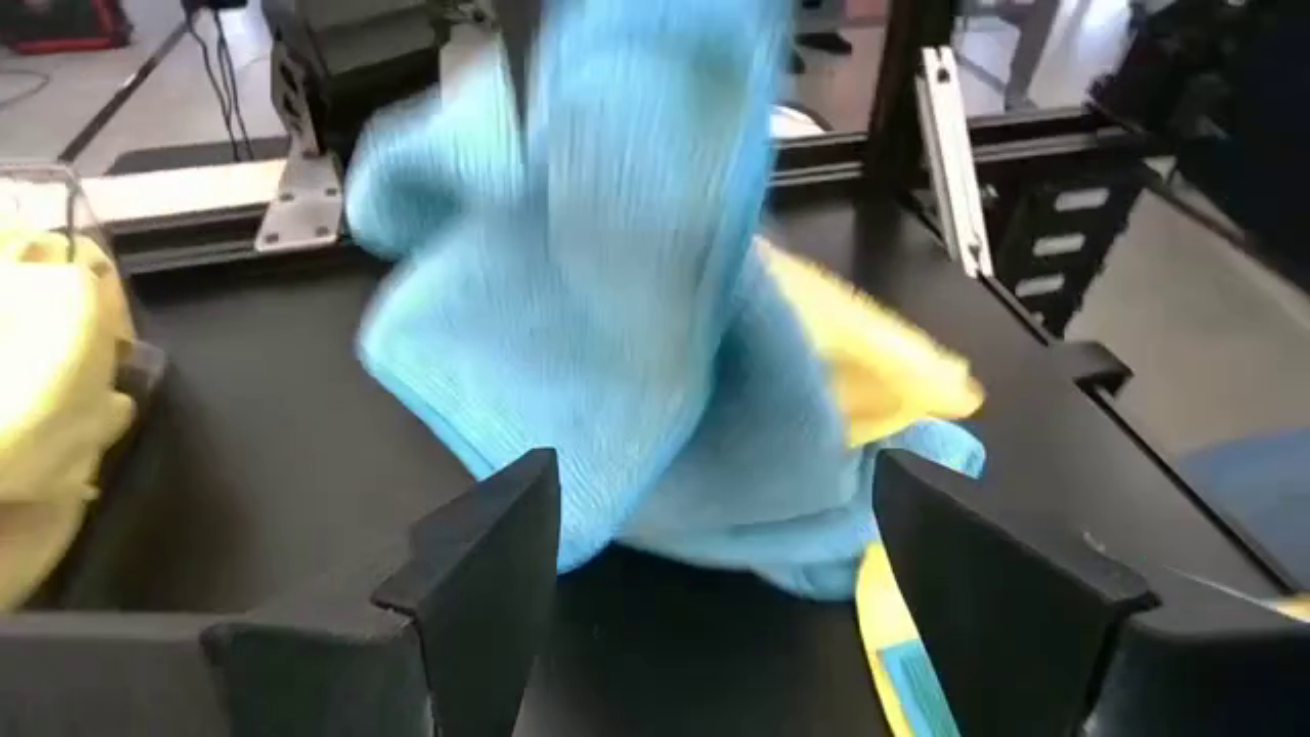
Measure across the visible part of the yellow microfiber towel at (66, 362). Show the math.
True span ≈ 13.6 cm
Edges: (66, 242), (66, 549)
Span in pixels = 549 − 242 = 307 px
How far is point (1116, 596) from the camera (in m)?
0.06
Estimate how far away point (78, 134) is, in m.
2.49
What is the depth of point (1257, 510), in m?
0.54
